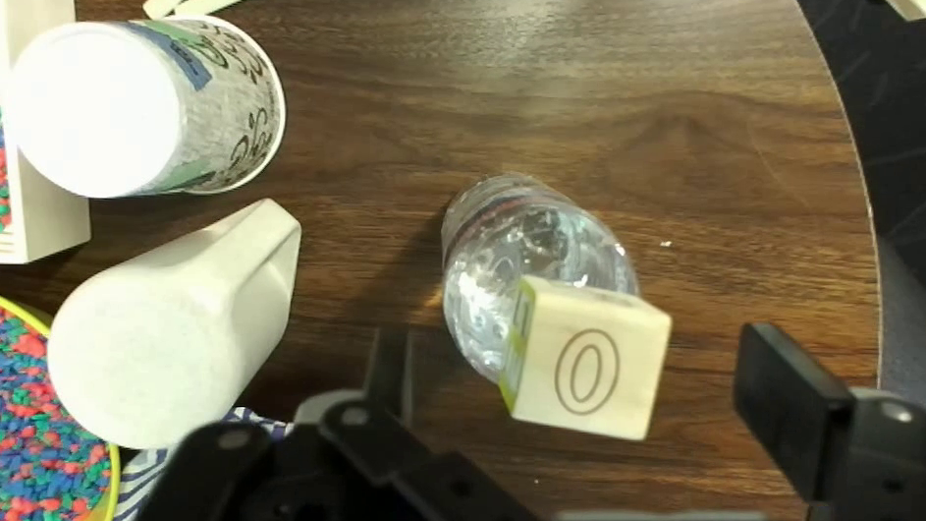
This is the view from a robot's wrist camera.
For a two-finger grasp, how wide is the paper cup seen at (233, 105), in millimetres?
65 millimetres
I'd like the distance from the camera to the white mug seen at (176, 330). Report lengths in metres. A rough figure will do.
0.29 metres
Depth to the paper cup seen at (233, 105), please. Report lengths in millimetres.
306 millimetres
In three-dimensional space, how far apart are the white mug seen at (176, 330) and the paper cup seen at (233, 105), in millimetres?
97 millimetres
